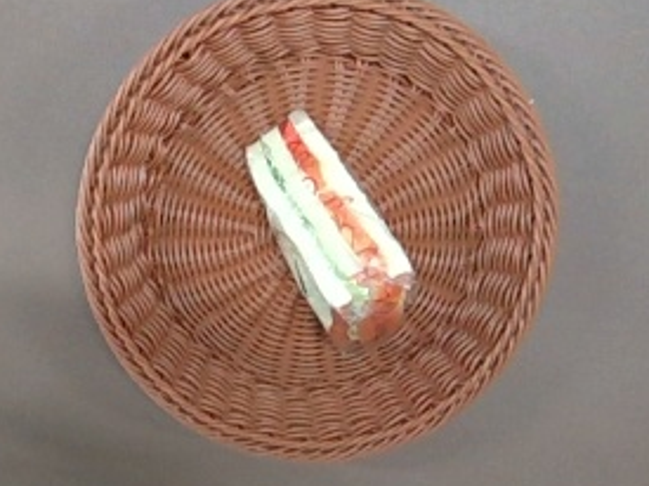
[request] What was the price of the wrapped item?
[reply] Can't tell from the photo.
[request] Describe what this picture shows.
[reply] A plastic-wrapped sandwich with red and green fillings lies in a round reddish-brown wicker basket on a plain grey surface.
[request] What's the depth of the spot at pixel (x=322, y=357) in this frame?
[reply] Roughly 623 millimeters
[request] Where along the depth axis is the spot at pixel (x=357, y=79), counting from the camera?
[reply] Roughly 602 millimeters
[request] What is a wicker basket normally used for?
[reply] It is normally used for holding, storing or carrying things.
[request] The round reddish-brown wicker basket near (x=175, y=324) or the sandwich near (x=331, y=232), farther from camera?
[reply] The round reddish-brown wicker basket
